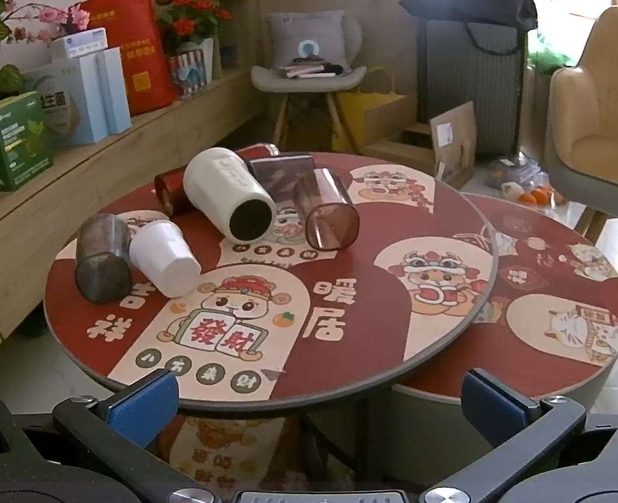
the camera and pixel (313, 3) less than 1 m apart?
No.
How far off is pixel (525, 118) from whoever took this picture?
1.82 m.
I want to know how far pixel (440, 54) is from the camera.
1.66 m.
